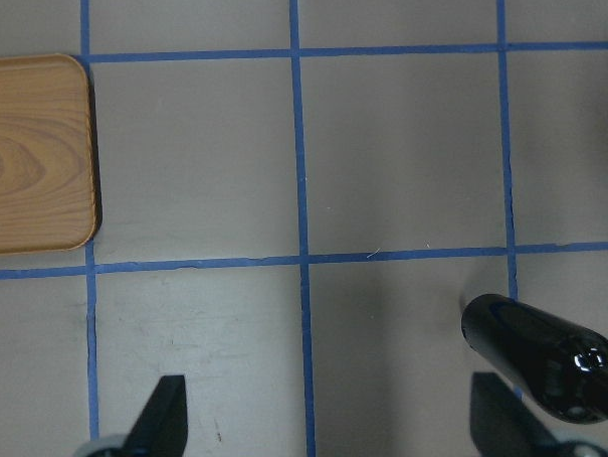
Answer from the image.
### How far ahead of the fingertips is the bottle at pixel x=549, y=355, measured along the gripper's pointing direction (millimetres)?
186 mm

### Tell me whether the bottle at pixel x=549, y=355 sits left of the fingers. (yes/no)
no

